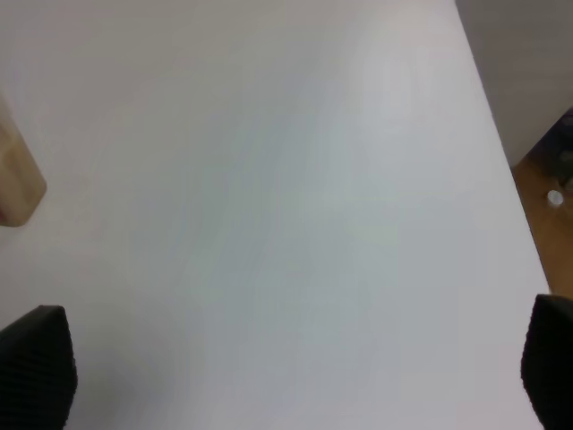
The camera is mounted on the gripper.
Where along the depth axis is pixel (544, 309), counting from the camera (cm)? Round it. ~11 centimetres
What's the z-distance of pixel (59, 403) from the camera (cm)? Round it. ~11 centimetres
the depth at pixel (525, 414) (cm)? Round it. ~33 centimetres
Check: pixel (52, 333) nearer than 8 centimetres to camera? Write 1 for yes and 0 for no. 0
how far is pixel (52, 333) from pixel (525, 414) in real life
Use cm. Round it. ~31 centimetres
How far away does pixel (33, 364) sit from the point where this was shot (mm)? ~101 millimetres
